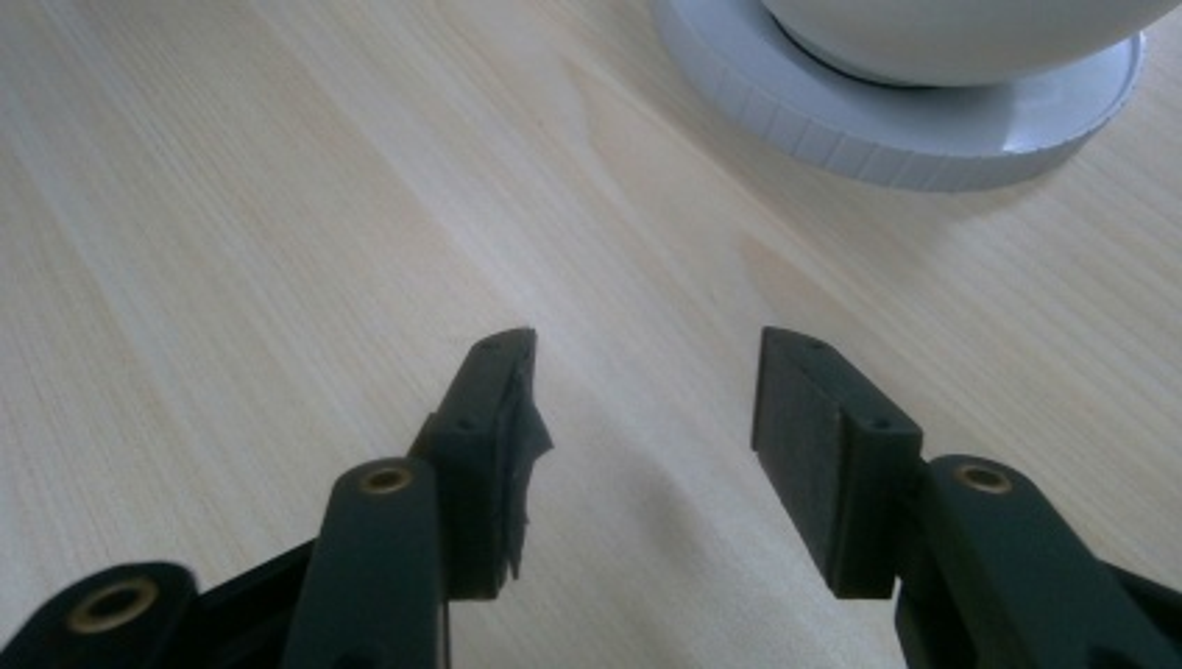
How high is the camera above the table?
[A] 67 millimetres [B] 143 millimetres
[B] 143 millimetres
